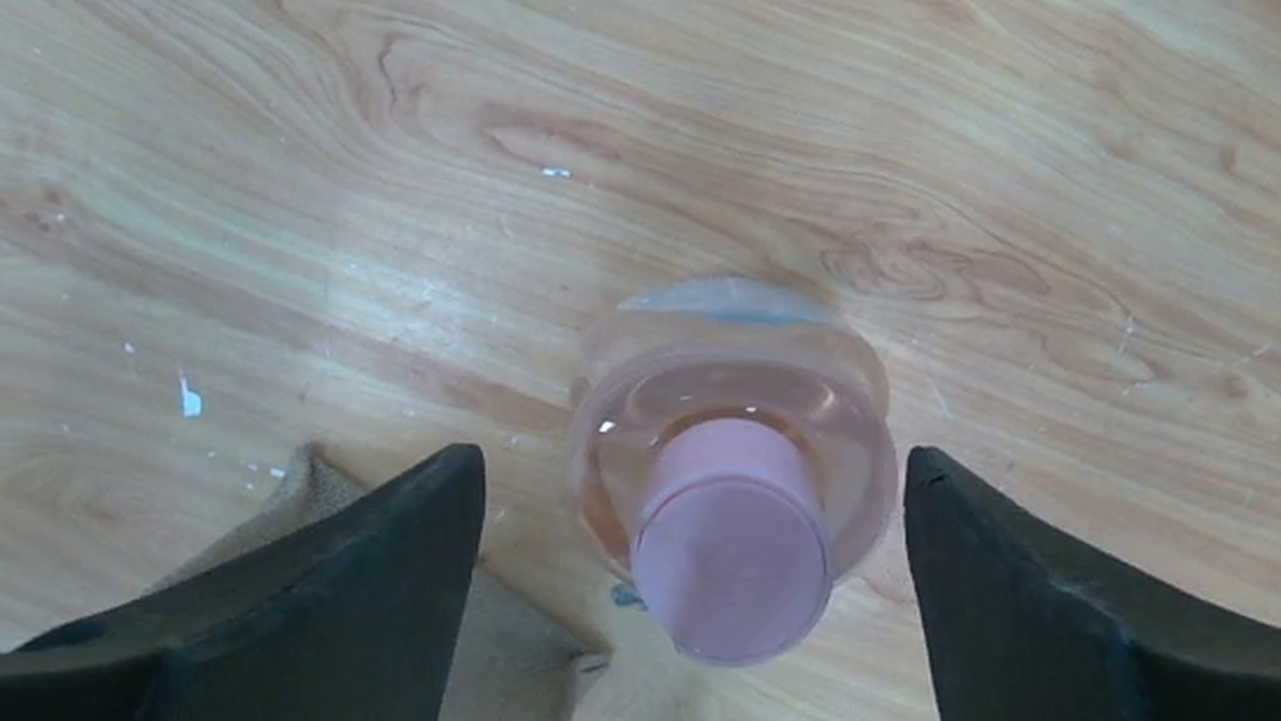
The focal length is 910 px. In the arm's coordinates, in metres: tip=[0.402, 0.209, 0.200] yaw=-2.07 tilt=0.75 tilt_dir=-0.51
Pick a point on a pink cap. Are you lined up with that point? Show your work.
Pink cap: at (733, 544)
Going straight down, the gripper lands at: (691, 470)
Error right in the image: about 0.006 m
Error up in the image: about -0.006 m
Image right, in the arm's axes = (cos(yaw), sin(yaw)) = (cos(-2.07), sin(-2.07)) = (-0.479, -0.878)
Image up, in the arm's axes = (-sin(yaw), cos(yaw)) = (0.878, -0.479)
Move = error right * image right + error up * image up = 0.006 * (-0.479, -0.878) + (-0.006) * (0.878, -0.479) = (-0.008, -0.002) m
New position = tip + move = (0.402, 0.209) + (-0.008, -0.002) = (0.394, 0.207) m
Distance to move = sqrt((-0.008)^2 + (-0.002)^2) = 0.008 m
Lined up (within 0.02 m)? 0.008 < 0.02, so yes
